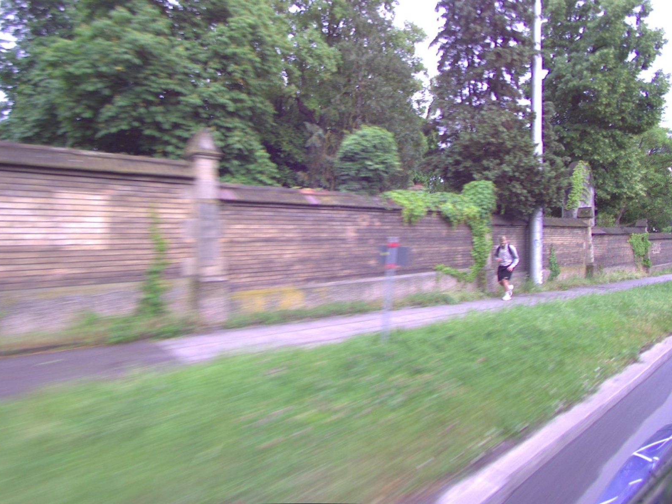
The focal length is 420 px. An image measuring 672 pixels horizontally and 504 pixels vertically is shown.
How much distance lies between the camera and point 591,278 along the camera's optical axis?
17.7 m

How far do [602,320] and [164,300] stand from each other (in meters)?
7.36

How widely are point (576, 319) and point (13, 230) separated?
879 centimetres

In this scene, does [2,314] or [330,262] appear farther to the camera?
[330,262]

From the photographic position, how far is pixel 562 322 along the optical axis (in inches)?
291

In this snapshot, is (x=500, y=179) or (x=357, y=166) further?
(x=500, y=179)

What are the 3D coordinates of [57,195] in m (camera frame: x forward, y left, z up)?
(5.46, 3.80, 0.74)

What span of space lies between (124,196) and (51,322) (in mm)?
1945

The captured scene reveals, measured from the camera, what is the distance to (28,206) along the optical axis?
207 inches

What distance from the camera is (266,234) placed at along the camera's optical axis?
771 cm

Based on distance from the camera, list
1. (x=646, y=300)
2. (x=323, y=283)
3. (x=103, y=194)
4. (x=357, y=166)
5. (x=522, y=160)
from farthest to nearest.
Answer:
(x=522, y=160), (x=646, y=300), (x=357, y=166), (x=323, y=283), (x=103, y=194)

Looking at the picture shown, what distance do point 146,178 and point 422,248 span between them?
22.8 ft

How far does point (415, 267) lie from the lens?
10666 millimetres

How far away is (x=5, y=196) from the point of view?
5.08 m

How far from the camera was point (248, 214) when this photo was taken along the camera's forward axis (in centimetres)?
744

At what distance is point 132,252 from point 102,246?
16.4 inches

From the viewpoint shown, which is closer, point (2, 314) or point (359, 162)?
point (2, 314)

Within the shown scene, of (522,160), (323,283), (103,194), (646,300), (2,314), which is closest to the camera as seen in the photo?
(2,314)

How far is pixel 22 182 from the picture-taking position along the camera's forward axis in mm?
5182

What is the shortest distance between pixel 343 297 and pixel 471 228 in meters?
5.32

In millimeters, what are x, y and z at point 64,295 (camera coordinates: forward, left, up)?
(5492, 3711, -572)

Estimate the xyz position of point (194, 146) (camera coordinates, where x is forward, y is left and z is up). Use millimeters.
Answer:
(6701, 2324, 1664)

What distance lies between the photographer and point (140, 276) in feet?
20.3
